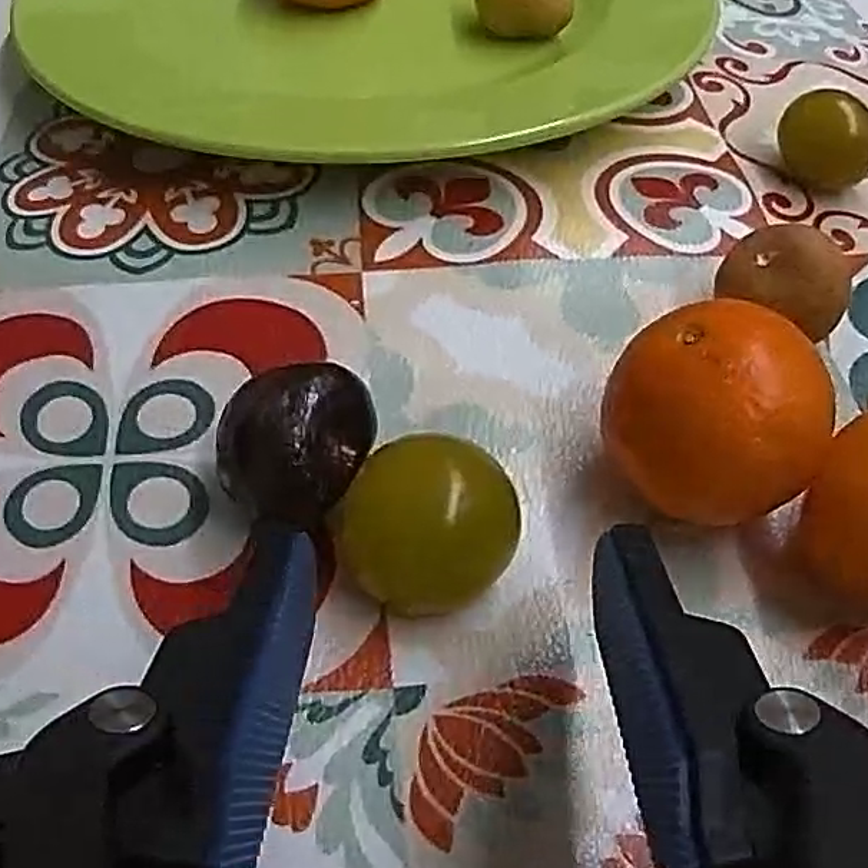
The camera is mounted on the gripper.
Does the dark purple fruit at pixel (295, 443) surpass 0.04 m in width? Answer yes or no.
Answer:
No.
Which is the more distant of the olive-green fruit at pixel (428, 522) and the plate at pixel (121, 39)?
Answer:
The plate is farther.
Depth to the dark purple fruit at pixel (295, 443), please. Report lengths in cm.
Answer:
About 13.6 cm from the camera.
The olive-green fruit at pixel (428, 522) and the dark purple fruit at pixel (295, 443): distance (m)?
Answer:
I get 0.025 m.
